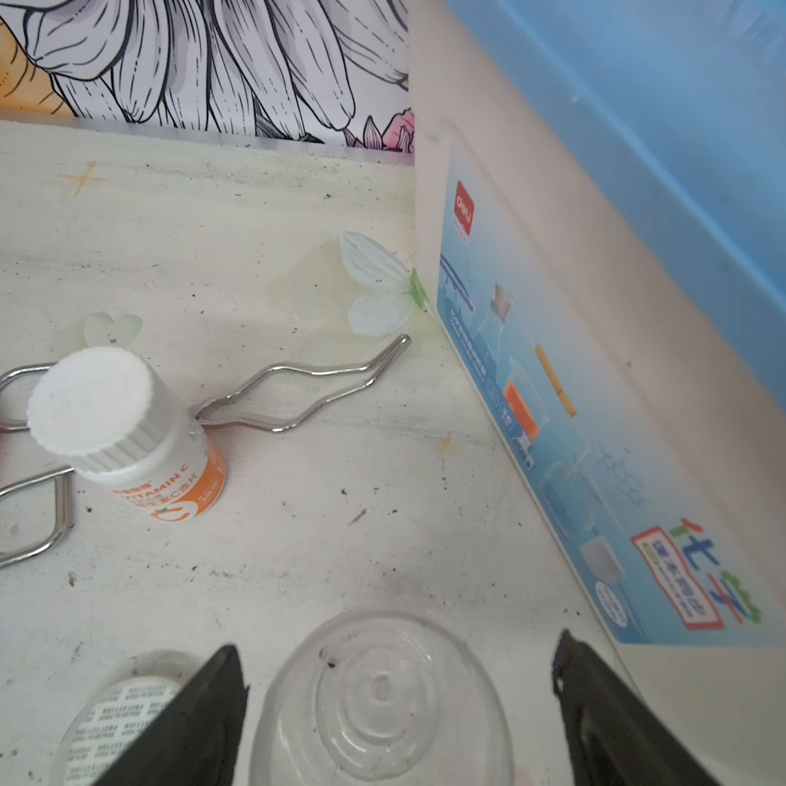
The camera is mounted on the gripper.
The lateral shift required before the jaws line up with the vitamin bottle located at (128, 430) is 4 inches to the left.
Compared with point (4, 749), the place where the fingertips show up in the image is higher.
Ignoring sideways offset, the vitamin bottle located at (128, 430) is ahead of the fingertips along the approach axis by 3 inches.
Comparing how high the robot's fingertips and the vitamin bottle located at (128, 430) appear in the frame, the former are lower.
